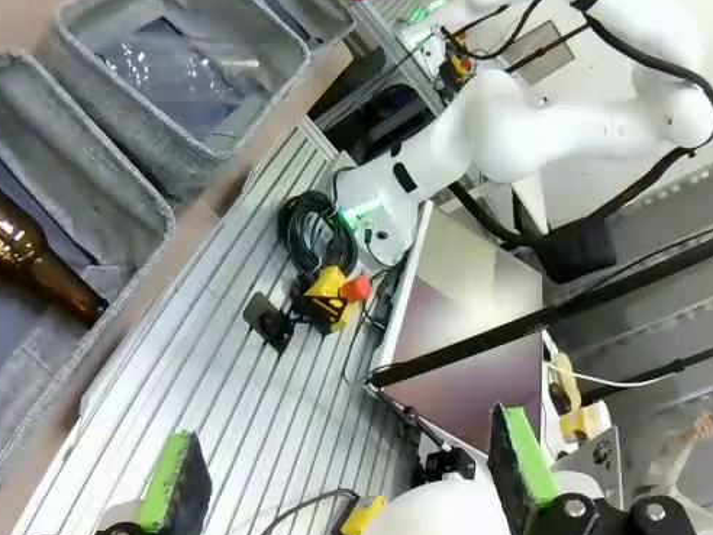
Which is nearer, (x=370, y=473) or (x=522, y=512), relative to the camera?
(x=522, y=512)

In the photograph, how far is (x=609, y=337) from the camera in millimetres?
2751

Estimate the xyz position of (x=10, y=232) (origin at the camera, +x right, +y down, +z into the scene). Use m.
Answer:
(-0.252, -0.029, 0.326)

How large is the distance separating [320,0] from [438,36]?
3.345 feet

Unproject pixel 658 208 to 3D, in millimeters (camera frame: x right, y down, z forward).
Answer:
(2048, -422, 3140)

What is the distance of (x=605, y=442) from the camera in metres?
0.807

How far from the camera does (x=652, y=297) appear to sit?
8.771ft

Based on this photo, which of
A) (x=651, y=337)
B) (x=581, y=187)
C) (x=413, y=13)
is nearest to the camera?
(x=413, y=13)

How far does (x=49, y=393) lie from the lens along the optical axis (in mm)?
267

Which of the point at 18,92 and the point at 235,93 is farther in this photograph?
the point at 235,93

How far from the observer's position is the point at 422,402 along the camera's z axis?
0.835m

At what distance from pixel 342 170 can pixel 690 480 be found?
2090mm

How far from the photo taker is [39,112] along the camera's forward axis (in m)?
0.356

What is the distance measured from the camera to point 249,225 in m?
0.791

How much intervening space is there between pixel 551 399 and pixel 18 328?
1.203 m

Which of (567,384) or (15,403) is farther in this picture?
(567,384)

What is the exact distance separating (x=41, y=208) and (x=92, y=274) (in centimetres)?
7.3

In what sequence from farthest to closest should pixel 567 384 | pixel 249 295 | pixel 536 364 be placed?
pixel 567 384, pixel 536 364, pixel 249 295

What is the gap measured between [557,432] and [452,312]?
47.1 centimetres

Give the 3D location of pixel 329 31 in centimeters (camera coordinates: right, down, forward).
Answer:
(-4.4, -43.1, 89.2)

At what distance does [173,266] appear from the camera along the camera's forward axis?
46.8cm

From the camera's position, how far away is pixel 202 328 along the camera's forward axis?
0.642 meters

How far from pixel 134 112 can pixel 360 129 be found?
1.727 metres
